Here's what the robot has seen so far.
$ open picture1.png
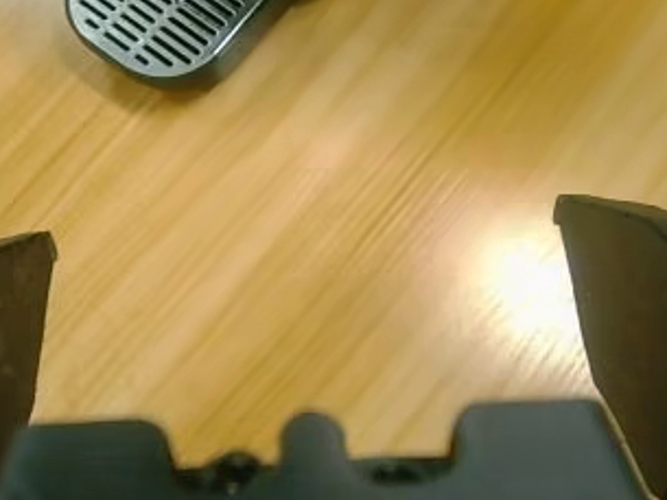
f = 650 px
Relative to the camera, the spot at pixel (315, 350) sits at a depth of 28.3 cm.
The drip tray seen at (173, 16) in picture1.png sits 30.1 cm from the camera.
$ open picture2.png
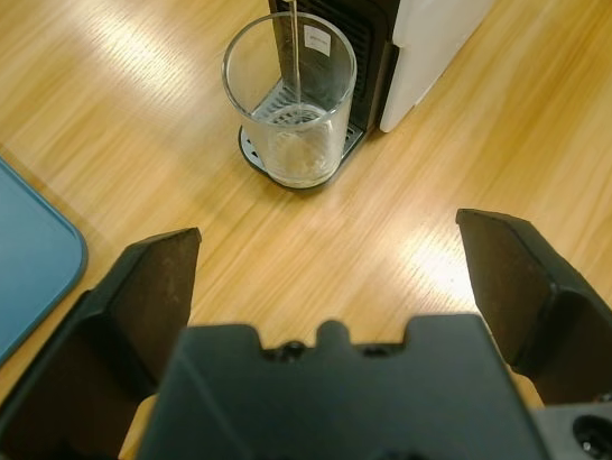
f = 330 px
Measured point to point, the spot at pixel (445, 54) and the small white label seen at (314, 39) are 13.9 cm apart.
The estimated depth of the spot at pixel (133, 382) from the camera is 8.7 cm.
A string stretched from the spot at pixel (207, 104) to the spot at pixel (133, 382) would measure 27.2 cm.
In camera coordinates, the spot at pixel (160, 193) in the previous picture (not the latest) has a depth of 30.4 cm.
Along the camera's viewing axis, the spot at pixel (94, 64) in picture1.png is 32.3 cm out.
